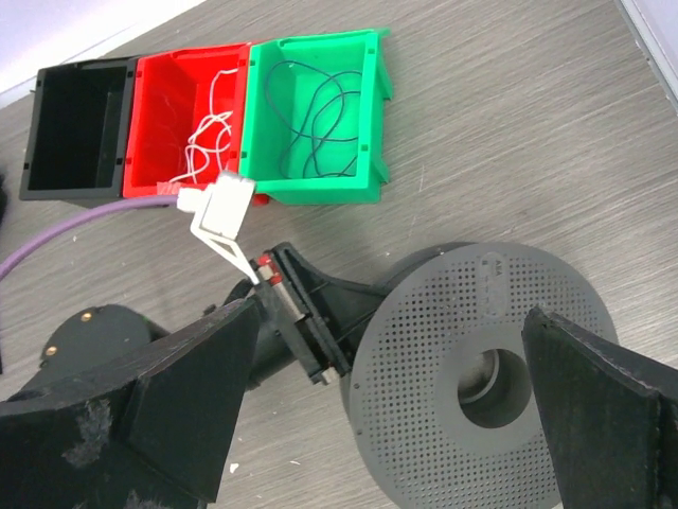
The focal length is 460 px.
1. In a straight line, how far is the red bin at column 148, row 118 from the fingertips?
Distance is 0.418 meters.
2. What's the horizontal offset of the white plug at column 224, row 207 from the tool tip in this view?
Around 0.110 meters to the left.
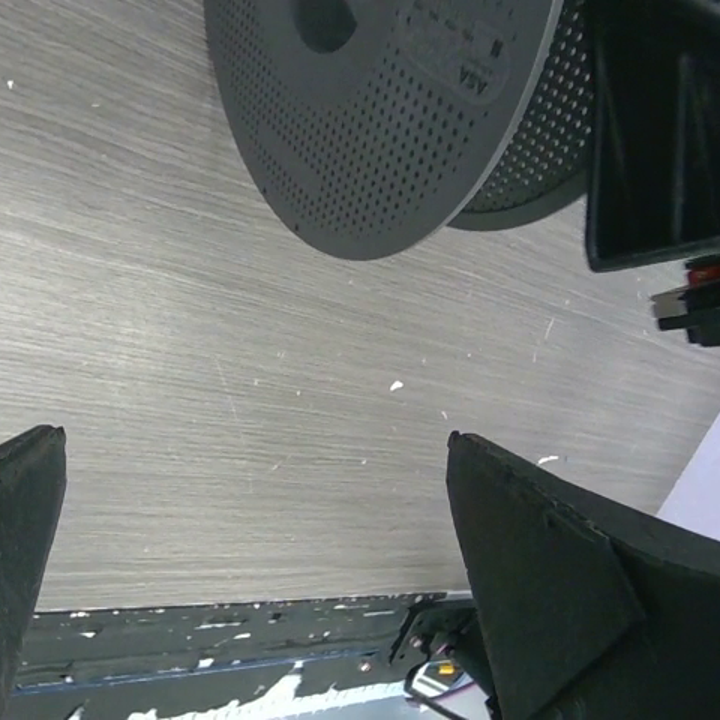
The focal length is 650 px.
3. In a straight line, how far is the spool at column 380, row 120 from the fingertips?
Distance is 0.119 meters.
